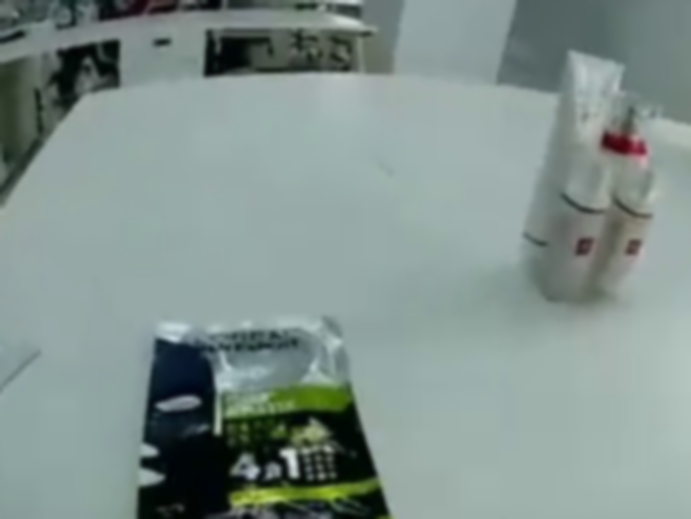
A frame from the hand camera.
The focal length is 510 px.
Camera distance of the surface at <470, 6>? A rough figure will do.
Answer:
2.50 m
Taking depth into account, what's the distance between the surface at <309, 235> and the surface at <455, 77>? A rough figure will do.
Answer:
2.61 m
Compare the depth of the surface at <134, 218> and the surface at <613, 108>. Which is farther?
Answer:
The surface at <134, 218>
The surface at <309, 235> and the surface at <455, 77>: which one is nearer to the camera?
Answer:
The surface at <309, 235>
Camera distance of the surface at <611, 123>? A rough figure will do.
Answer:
0.34 m
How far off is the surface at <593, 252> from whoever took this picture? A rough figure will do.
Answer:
0.34 m
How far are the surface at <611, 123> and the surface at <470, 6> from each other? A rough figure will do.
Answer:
2.57 m
